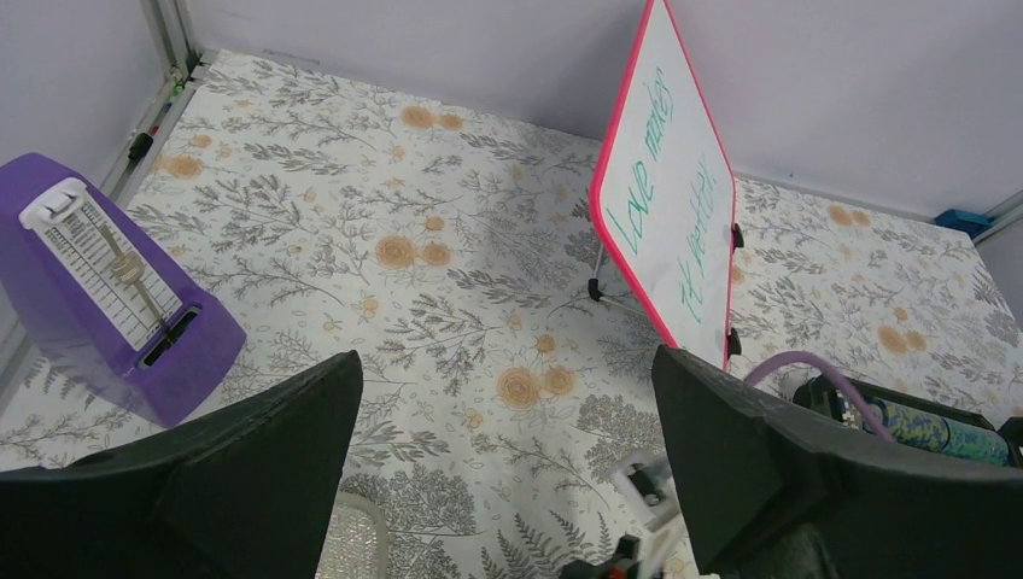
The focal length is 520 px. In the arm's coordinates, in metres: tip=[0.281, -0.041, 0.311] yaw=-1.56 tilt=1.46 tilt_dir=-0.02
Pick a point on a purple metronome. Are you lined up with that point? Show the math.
Purple metronome: at (103, 296)
Where the gripper would land if lowered vertically: (408, 530)
Offset right in the picture ≈ -0.197 m
Offset up in the picture ≈ 0.094 m
Picture right, in the arm's axes = (cos(yaw), sin(yaw)) = (cos(-1.56), sin(-1.56)) = (0.011, -1.000)
Picture up, in the arm's axes = (-sin(yaw), cos(yaw)) = (1.000, 0.011)
Move = offset right × picture right + offset up × picture up = -0.197 × (0.011, -1.000) + 0.094 × (1.000, 0.011) = (0.092, 0.198) m
Target = tip + move = (0.281, -0.041) + (0.092, 0.198) = (0.373, 0.157) m
Length of the move = √(0.092² + 0.198²) = 0.218 m
Lined up (within 0.02 m)? 0.218 ≥ 0.02, so no
